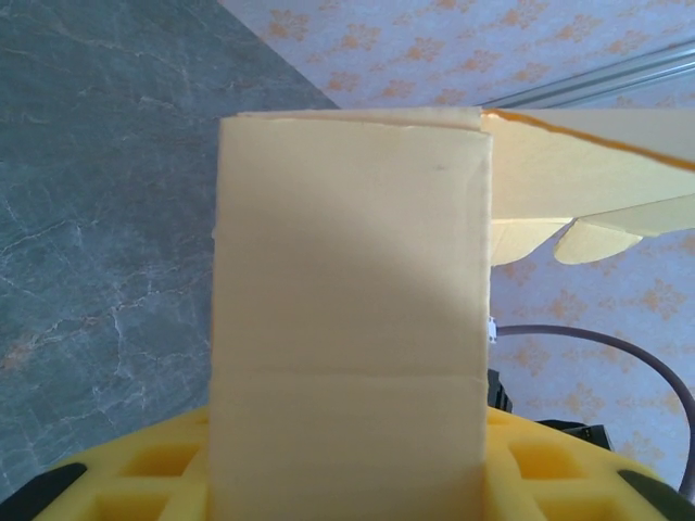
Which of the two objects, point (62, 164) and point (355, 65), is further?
point (355, 65)

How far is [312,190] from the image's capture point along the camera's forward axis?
0.199 ft

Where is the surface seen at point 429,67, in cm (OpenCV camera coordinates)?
(12.5, -27.8, 61.0)

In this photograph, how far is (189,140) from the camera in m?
0.377

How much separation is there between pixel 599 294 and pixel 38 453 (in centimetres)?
67.9

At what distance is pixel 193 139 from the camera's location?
1.253 ft

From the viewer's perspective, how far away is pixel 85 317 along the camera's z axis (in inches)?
10.66

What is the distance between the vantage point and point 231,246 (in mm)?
61

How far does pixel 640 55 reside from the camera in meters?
0.620

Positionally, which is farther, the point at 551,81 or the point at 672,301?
the point at 551,81

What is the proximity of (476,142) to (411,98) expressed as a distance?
0.684m

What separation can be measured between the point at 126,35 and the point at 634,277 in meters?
0.684

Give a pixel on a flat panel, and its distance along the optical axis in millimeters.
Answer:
[348,304], 61 millimeters

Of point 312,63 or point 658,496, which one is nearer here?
point 658,496

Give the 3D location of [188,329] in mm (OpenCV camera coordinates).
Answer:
(-124, 55, 345)

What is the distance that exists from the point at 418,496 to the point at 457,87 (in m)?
0.703

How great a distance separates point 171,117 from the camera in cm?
36.1

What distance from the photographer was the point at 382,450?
62mm
